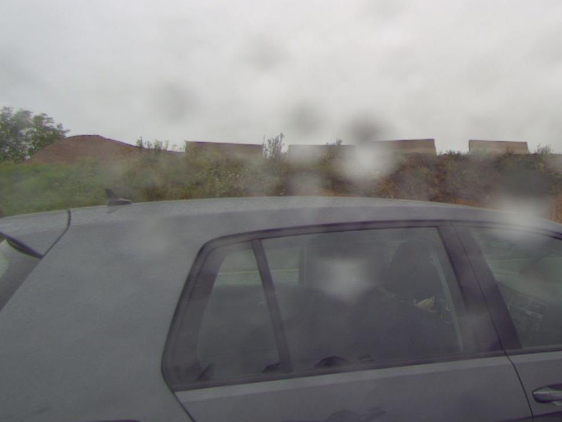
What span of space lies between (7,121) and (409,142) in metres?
48.4

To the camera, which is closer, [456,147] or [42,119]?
[456,147]

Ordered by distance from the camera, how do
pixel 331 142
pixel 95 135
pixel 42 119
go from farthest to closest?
pixel 42 119 → pixel 95 135 → pixel 331 142

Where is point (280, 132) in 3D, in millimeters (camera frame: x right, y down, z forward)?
(77, -3108, 24113)

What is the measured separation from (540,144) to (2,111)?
52664 mm

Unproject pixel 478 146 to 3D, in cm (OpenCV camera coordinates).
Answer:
(990, -308, 2749)

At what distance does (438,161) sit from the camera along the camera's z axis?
2714cm

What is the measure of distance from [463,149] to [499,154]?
75.0 inches

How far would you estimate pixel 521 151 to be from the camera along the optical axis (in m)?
28.1

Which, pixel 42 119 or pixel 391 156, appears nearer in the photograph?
pixel 391 156

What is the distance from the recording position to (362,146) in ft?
90.3

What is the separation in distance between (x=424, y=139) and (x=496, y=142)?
4338mm

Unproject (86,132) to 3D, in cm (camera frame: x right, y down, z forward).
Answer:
(-1063, -425, 3487)

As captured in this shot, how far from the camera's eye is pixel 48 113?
65138 mm

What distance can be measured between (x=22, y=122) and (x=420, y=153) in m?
49.2

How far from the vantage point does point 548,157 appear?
91.0 feet

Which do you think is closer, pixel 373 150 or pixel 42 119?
pixel 373 150

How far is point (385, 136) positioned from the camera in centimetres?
2896

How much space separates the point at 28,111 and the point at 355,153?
1890 inches

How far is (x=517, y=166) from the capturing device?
1056 inches

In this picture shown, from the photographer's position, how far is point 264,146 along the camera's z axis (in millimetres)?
24009

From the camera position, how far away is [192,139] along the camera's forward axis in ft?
88.4

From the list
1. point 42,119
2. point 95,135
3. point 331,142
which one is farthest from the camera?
point 42,119
